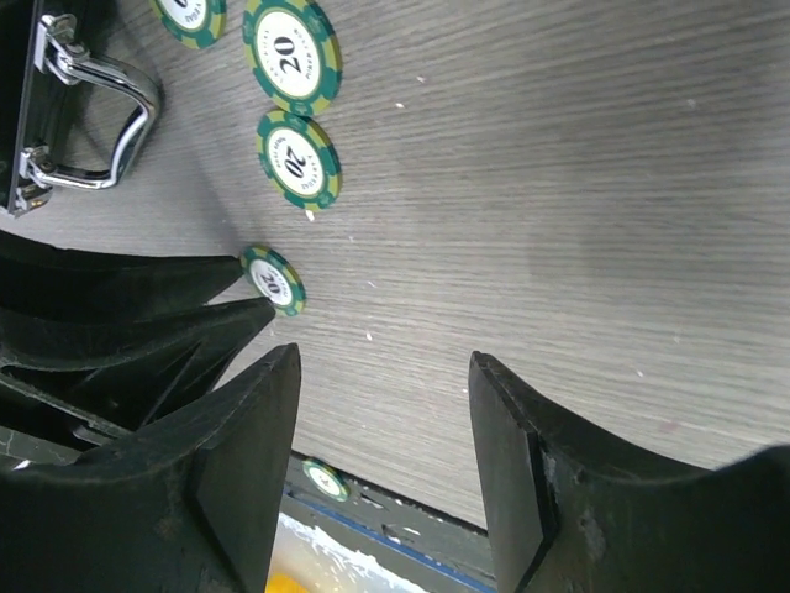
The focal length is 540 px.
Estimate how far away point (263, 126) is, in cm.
19.8
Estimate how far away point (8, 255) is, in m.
0.19
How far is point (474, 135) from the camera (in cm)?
15.2
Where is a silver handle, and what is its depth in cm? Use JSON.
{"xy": [63, 58], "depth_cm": 19.5}
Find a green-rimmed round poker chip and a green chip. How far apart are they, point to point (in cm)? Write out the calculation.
Green-rimmed round poker chip: pixel (321, 475), depth ≈ 37.5 cm
Green chip: pixel (289, 33), depth ≈ 16.5 cm
Offset in the image plane ≈ 20.7 cm
Depth offset = 37.5 - 16.5 = 21.0 cm
Total distance = √(offset in the image plane² + depth offset²) = √(20.7² + 21.0²) = 29.5 cm
